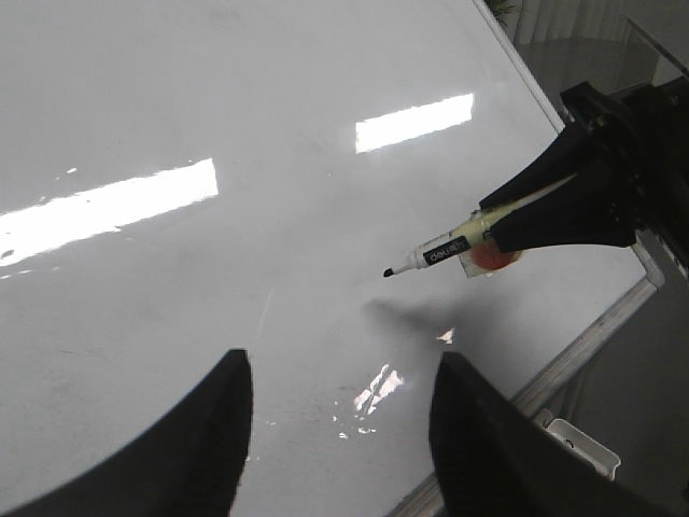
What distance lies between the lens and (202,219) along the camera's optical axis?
1.032 ft

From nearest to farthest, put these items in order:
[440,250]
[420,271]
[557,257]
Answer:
[440,250] < [420,271] < [557,257]

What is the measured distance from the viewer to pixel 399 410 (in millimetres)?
333

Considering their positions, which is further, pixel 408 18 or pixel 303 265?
pixel 408 18

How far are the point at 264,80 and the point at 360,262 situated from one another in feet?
0.489

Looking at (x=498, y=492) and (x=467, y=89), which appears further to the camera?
(x=467, y=89)

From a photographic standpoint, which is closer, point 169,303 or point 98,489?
point 98,489

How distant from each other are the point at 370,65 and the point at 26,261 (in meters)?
0.311

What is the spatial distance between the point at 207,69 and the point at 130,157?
0.092 meters

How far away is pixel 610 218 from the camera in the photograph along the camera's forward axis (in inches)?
11.36

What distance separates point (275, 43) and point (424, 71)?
0.158m

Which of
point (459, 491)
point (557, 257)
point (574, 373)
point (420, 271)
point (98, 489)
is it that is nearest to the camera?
point (98, 489)

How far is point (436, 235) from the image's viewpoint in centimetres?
41.6

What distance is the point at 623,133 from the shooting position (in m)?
0.279

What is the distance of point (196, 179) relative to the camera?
32.3 centimetres

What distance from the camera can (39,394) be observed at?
0.238 meters

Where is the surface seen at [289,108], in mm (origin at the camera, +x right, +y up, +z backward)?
(-41, 94, -387)

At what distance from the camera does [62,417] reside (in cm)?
24.0

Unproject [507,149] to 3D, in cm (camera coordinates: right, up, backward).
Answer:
(15.8, 8.5, -51.9)

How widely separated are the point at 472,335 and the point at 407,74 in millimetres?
239

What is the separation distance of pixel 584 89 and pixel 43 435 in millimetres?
344

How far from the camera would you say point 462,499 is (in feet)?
0.309

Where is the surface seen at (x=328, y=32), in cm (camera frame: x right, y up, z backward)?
(-1.4, 17.0, -44.4)
